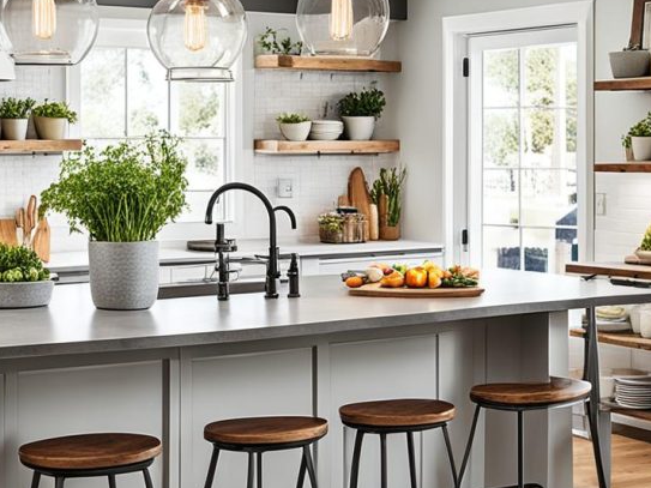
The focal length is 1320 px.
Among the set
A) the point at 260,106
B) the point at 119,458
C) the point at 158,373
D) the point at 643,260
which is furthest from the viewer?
the point at 260,106

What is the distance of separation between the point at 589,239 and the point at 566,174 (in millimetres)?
412

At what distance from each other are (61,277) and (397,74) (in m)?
2.90

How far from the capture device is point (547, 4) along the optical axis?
24.6 ft

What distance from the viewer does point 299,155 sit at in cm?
836

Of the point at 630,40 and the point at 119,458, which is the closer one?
the point at 119,458

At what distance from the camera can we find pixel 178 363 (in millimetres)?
4340

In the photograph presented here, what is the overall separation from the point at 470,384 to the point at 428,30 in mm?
3656

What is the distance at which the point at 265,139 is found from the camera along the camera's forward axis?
26.9 ft

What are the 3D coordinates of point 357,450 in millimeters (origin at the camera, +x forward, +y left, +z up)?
(4235, -102, -658)

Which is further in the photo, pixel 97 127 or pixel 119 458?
pixel 97 127

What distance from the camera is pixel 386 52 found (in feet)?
28.2

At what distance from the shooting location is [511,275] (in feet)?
19.0

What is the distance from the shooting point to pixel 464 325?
510cm

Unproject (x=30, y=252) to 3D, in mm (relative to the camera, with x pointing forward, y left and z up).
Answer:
(4647, 1051, -30)

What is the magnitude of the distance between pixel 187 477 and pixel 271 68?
412 cm

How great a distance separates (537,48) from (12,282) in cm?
412

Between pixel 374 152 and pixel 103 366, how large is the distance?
453 cm

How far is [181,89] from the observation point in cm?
787

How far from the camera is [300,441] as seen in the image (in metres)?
3.96

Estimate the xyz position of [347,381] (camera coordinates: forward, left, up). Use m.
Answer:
(4.78, -0.08, -0.50)

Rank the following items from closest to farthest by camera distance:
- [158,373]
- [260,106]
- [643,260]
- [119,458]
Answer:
[119,458] < [158,373] < [643,260] < [260,106]

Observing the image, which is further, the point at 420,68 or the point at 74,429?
the point at 420,68
